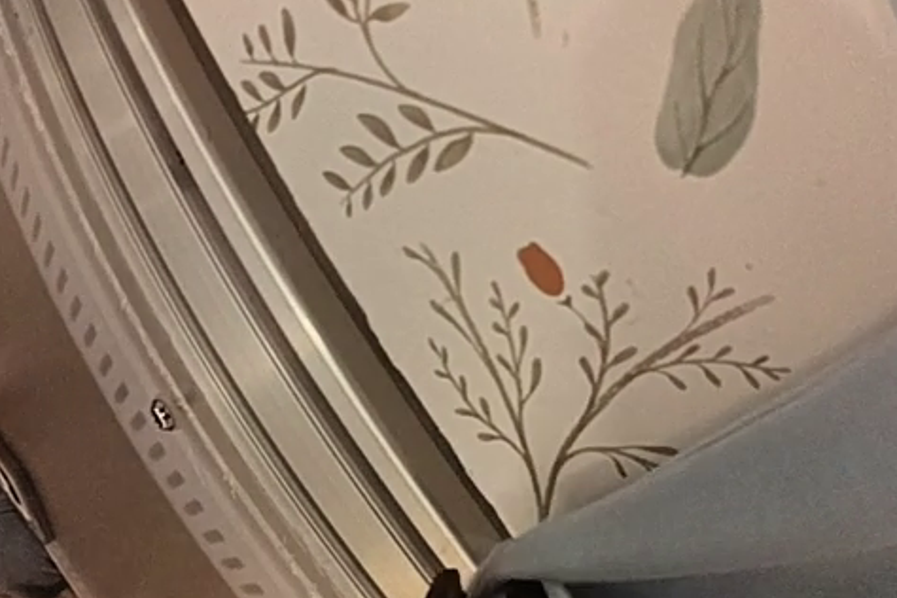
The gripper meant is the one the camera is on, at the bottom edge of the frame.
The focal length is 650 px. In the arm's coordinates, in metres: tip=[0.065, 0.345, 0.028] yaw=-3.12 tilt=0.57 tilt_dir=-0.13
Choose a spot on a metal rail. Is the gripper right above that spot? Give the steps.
Metal rail: pixel (154, 303)
Going straight down, the gripper lands at: (543, 518)
Gap right in the picture ≈ -0.112 m
Gap up in the picture ≈ 0.019 m
Picture right, in the arm's axes = (cos(yaw), sin(yaw)) = (cos(-3.12), sin(-3.12)) = (-1.000, -0.022)
Picture up, in the arm's axes = (-sin(yaw), cos(yaw)) = (0.022, -1.000)
Move = gap right × picture right + gap up × picture up = -0.112 × (-1.000, -0.022) + 0.019 × (0.022, -1.000) = (0.112, -0.017) m
Goal = tip + move = (0.065, 0.345) + (0.112, -0.017) = (0.177, 0.328) m
Length of the move = √(0.112² + (-0.017)²) = 0.113 m
Lined up (within 0.02 m)? 0.113 ≥ 0.02, so no
